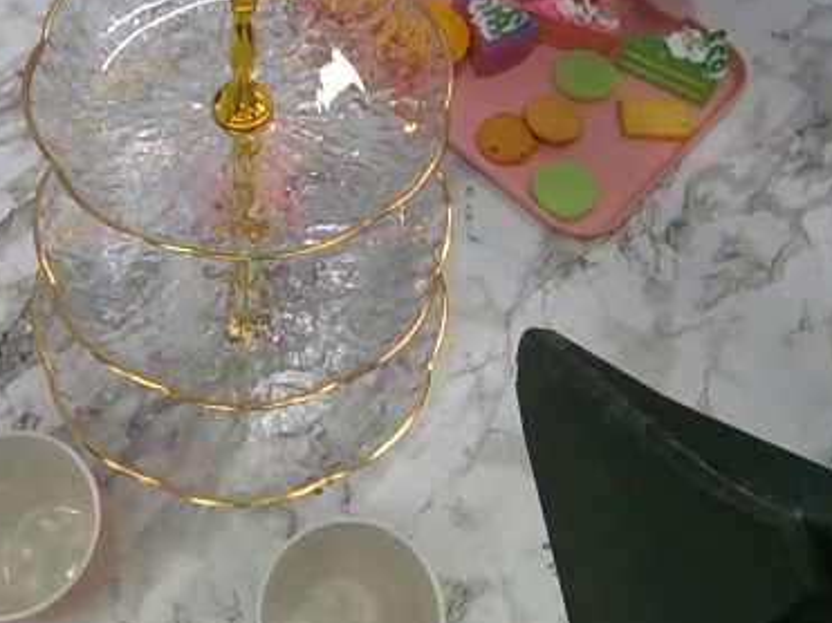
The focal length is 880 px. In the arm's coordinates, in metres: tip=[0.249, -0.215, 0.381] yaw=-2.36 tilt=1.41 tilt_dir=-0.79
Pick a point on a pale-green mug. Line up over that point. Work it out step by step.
Pale-green mug: pixel (348, 606)
Where the gripper would land: (253, 595)
Error right in the image ≈ 0.050 m
Error up in the image ≈ 0.008 m
Image right, in the arm's axes = (cos(yaw), sin(yaw)) = (cos(-2.36), sin(-2.36)) = (-0.710, -0.704)
Image up, in the arm's axes = (-sin(yaw), cos(yaw)) = (0.704, -0.710)
Move = error right × image right + error up × image up = 0.050 × (-0.710, -0.704) + 0.008 × (0.704, -0.710) = (-0.030, -0.041) m
Target = tip + move = (0.249, -0.215) + (-0.030, -0.041) = (0.219, -0.256) m
Length of the move = √((-0.030)² + (-0.041)²) = 0.051 m
Already lined up (within 0.02 m)? 0.051 ≥ 0.02, so no
